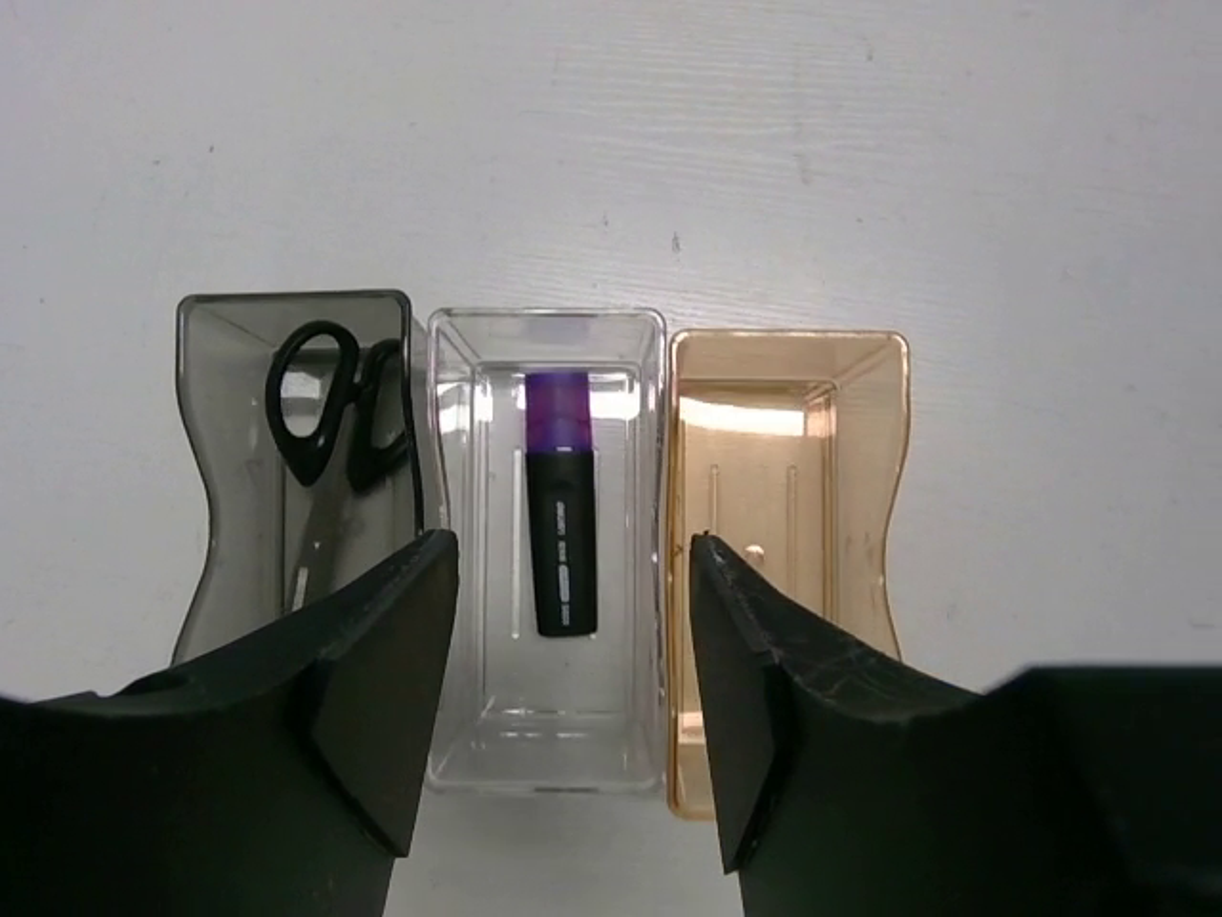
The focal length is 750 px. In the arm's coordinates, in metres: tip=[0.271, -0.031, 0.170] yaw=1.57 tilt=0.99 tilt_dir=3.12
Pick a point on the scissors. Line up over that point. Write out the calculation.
Scissors: pixel (371, 463)
Spot straight below the gripper: (575, 547)
Gap right in the image ~ -0.082 m
Gap up in the image ~ 0.033 m
Image right, in the arm's axes = (cos(yaw), sin(yaw)) = (cos(1.57), sin(1.57)) = (0.001, 1.000)
Image up, in the arm's axes = (-sin(yaw), cos(yaw)) = (-1.000, 0.001)
Move = gap right * image right + gap up * image up = -0.082 * (0.001, 1.000) + 0.033 * (-1.000, 0.001) = (-0.033, -0.082) m
Target = tip + move = (0.271, -0.031) + (-0.033, -0.082) = (0.238, -0.113) m
Distance to move = sqrt((-0.033)**2 + (-0.082)**2) = 0.088 m
Lined up before the move (within 0.02 m)? 0.088 >= 0.02, so no
